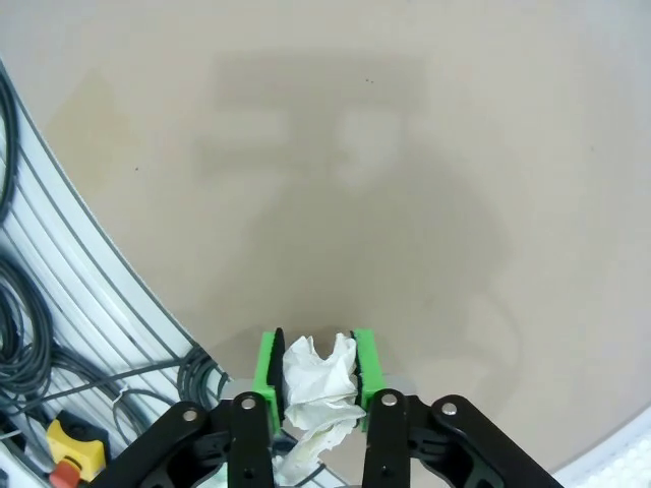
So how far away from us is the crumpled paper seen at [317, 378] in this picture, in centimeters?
12.3 centimeters
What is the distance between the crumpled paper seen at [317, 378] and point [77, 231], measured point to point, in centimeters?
29.3 centimeters
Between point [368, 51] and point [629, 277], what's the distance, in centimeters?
17.4 centimeters
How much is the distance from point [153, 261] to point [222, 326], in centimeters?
4.3 centimeters
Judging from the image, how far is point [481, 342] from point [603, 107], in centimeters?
12.6 centimeters
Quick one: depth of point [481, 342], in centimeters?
16.5 centimeters
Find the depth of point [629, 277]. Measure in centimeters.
15.2 centimeters
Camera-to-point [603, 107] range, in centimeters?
12.2 centimeters
